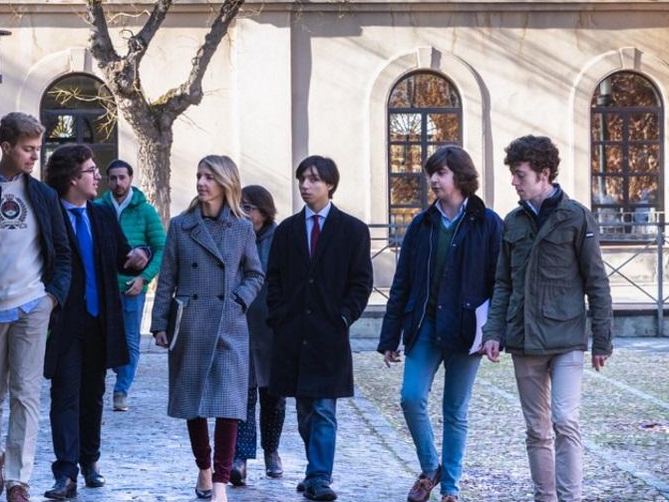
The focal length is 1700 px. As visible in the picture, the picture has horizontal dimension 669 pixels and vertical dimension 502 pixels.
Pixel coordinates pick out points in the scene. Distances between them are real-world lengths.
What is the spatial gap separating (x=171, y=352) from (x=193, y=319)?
0.69 ft

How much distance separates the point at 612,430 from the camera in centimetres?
1188

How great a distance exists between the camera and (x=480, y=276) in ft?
27.8

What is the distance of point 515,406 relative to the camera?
13.3 metres

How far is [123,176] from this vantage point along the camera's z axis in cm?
1210

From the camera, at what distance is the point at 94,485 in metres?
8.96

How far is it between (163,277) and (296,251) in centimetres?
71

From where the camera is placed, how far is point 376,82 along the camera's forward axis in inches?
1157

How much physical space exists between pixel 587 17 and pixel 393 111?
375 cm

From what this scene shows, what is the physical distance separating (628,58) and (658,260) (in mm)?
9767

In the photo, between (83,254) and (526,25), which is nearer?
(83,254)

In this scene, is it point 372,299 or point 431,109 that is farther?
point 431,109

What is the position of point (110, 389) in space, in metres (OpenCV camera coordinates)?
(-1.84, 1.14, 13.93)

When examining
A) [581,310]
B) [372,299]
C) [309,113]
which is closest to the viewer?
[581,310]

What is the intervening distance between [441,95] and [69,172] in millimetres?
21353

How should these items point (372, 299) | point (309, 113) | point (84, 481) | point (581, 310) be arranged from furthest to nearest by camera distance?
point (309, 113) → point (372, 299) → point (84, 481) → point (581, 310)

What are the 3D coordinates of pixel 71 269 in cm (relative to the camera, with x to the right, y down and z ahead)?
(-132, 10, 853)

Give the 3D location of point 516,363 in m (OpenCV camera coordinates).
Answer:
(0.84, 0.52, 7.90)

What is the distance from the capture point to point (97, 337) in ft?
29.0

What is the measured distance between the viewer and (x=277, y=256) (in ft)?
29.3

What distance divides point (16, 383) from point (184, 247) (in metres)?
1.12

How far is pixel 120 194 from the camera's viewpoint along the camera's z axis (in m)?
12.3
